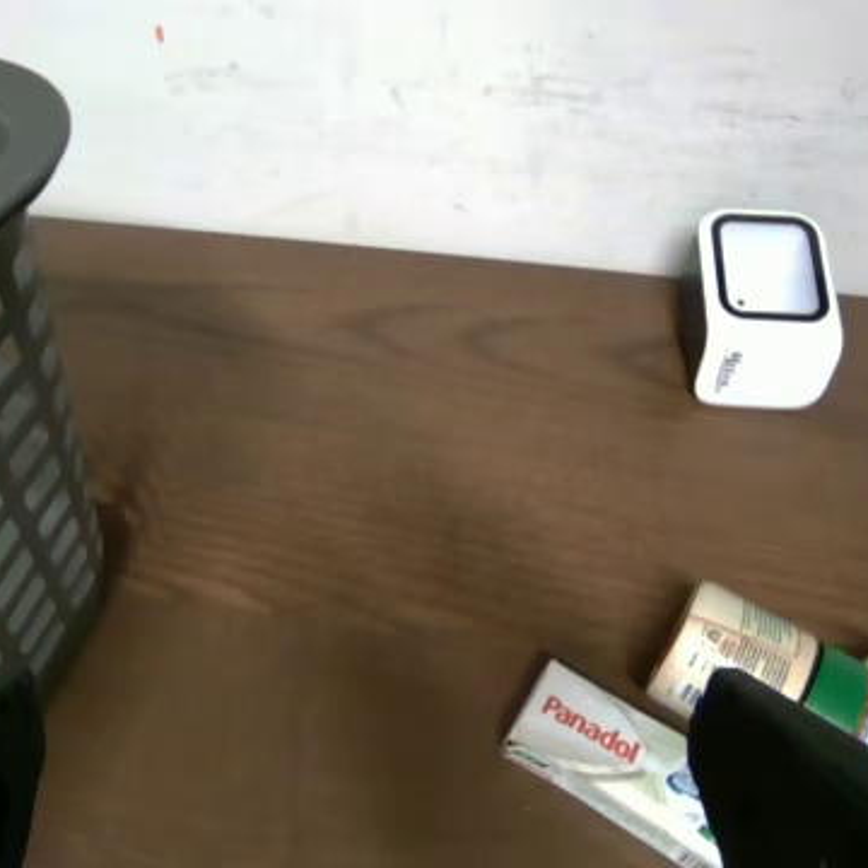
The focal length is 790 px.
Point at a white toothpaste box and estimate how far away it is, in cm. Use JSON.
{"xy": [584, 739], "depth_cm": 37.1}
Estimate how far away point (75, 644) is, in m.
0.413
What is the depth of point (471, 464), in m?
0.511
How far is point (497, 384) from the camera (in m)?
0.556
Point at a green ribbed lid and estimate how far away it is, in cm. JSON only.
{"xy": [842, 685], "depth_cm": 34.7}
